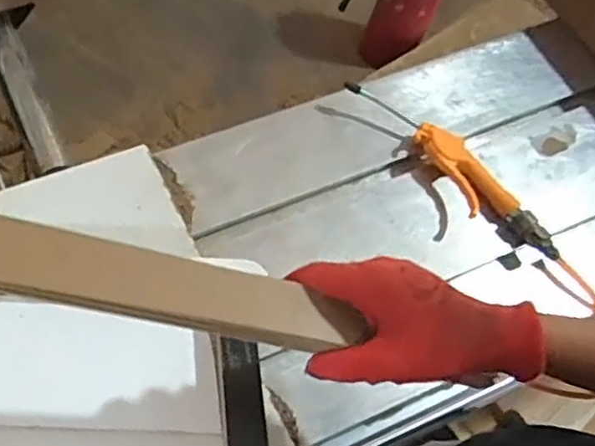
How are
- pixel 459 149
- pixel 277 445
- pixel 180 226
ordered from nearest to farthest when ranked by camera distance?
1. pixel 277 445
2. pixel 180 226
3. pixel 459 149

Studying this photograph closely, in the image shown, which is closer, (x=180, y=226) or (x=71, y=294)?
(x=71, y=294)

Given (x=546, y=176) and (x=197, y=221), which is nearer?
(x=197, y=221)

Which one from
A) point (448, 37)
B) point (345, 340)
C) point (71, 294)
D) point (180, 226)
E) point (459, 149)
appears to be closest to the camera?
point (71, 294)

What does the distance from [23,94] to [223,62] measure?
3.601ft

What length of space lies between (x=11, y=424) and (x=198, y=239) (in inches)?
10.34

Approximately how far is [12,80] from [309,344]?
53.8cm

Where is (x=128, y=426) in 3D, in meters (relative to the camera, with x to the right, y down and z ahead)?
(-0.150, 0.181, 0.563)

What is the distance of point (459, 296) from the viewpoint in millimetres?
468

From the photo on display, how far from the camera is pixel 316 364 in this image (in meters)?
0.478

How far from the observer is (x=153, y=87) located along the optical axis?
185.1 centimetres

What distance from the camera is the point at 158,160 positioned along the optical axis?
72.7 centimetres

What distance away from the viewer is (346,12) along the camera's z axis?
184.5 centimetres

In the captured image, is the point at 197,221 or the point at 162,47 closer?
the point at 197,221

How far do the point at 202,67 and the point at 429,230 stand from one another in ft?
4.025

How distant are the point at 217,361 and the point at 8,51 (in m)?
0.503

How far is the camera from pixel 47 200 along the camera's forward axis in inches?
26.07

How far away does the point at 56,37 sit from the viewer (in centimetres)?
172.9

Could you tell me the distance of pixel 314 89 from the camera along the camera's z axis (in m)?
1.905

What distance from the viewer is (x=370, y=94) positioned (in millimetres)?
790

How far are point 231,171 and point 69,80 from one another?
1244 millimetres

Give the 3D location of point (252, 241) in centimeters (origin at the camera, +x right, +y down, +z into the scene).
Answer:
(-5.0, 2.0, 70.2)

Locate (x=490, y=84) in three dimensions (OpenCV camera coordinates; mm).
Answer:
(224, -164, 855)
